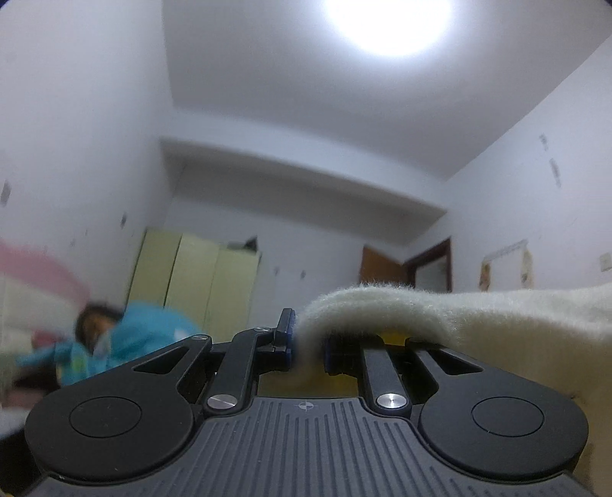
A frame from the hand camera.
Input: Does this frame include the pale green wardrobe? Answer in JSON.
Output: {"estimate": true}
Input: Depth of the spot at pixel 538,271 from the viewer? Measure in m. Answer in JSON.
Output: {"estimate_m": 1.36}
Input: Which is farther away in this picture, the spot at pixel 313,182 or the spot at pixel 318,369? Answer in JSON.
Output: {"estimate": "spot at pixel 313,182"}
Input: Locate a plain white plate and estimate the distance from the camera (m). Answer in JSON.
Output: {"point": null, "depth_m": null}
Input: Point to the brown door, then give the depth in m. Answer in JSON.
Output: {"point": [382, 267], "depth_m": 2.75}
